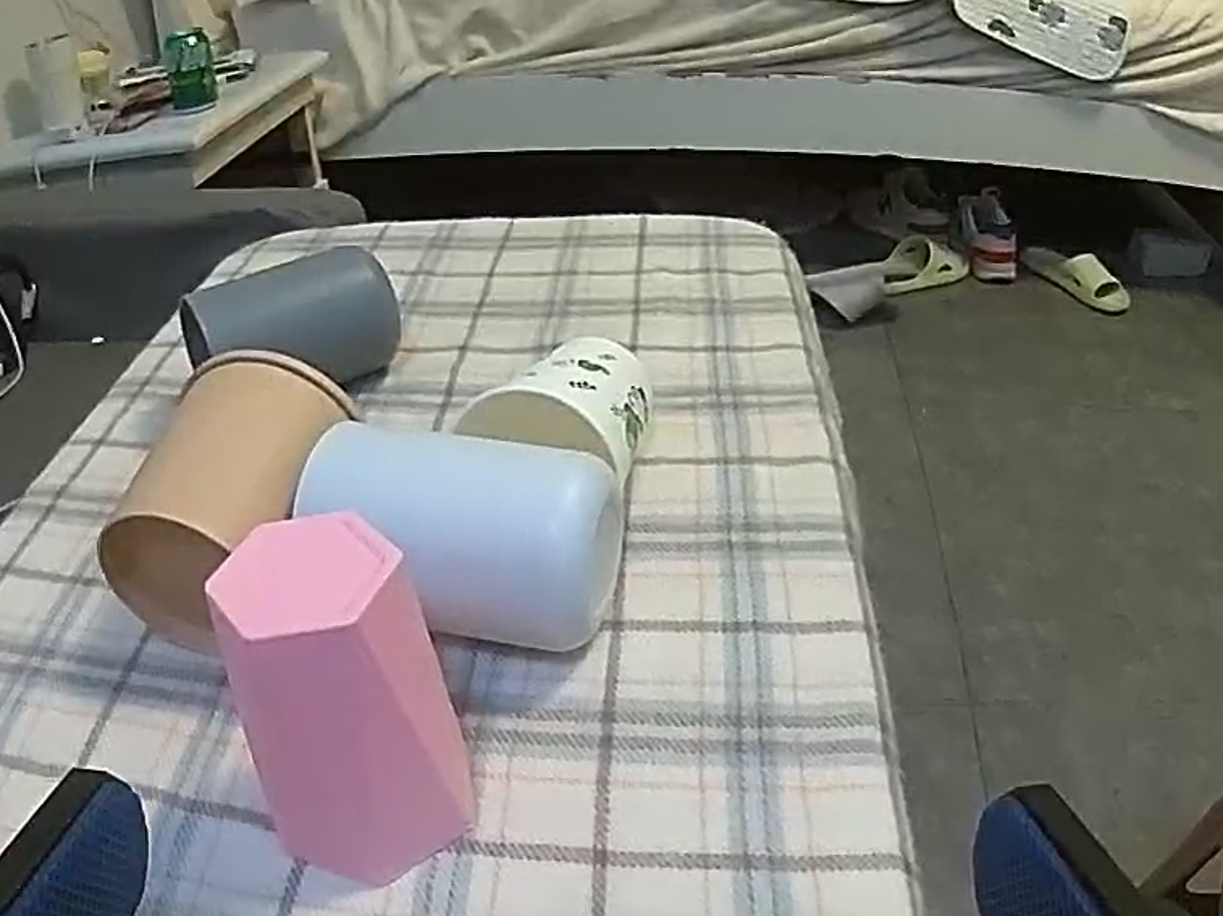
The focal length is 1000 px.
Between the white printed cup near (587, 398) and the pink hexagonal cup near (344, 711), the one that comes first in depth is the pink hexagonal cup.
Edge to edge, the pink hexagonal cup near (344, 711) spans 6cm.
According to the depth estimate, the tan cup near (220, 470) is 34cm from the camera.
